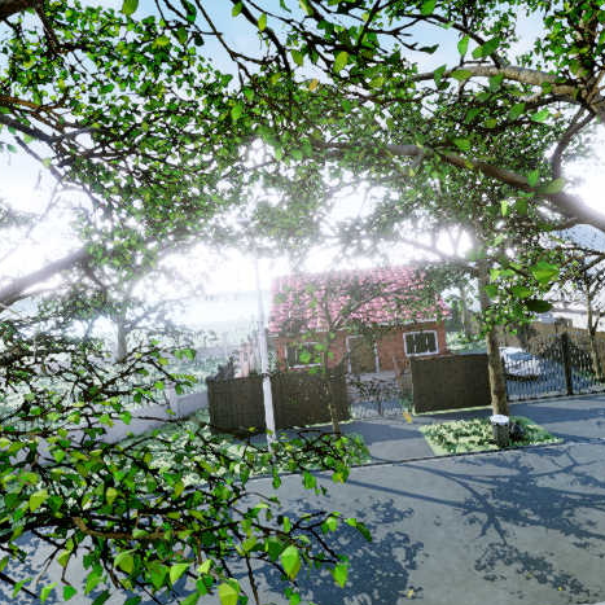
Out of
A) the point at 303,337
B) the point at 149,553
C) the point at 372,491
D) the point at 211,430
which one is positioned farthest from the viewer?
the point at 211,430

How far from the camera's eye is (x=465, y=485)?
12.7 m

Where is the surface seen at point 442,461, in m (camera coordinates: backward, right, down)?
(-14.48, 4.83, 5.38)

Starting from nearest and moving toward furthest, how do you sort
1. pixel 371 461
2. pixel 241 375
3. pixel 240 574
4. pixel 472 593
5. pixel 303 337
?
pixel 303 337 → pixel 472 593 → pixel 240 574 → pixel 371 461 → pixel 241 375

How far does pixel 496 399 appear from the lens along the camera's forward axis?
16.2 m

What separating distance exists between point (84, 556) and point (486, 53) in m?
3.97

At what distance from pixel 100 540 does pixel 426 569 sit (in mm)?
8922

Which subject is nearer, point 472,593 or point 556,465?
point 472,593

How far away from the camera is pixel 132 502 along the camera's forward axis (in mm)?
3501

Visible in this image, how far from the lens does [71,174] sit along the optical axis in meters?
5.05

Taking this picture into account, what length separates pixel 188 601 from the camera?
76.9 inches

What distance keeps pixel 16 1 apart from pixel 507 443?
17.1 m

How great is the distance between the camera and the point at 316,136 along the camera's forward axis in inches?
148

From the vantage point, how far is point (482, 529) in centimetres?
1056

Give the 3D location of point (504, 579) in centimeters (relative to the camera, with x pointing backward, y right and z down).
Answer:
(-886, 419, 566)

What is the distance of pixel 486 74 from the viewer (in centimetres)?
940

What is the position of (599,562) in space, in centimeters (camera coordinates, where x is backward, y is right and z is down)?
(-897, 629, 546)

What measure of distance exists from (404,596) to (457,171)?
8.80 m

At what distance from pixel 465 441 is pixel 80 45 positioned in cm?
1618

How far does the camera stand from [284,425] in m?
19.0

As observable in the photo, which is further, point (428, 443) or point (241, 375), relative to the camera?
point (241, 375)

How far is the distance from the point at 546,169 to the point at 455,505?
12567mm
